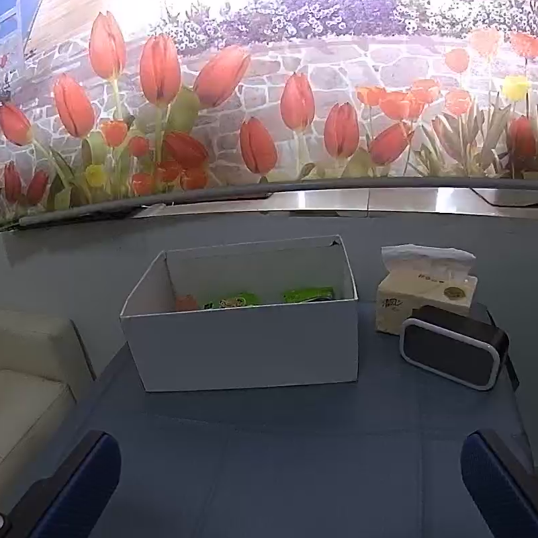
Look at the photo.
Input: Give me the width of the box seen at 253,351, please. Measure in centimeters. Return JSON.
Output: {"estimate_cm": 28.3}
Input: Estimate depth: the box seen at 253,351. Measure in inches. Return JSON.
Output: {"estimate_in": 19.5}
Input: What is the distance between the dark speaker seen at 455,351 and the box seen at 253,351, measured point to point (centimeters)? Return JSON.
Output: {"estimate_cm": 24.8}
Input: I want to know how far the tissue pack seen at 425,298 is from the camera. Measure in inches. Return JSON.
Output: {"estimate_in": 21.2}
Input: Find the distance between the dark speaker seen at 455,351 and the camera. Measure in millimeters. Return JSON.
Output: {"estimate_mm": 476}
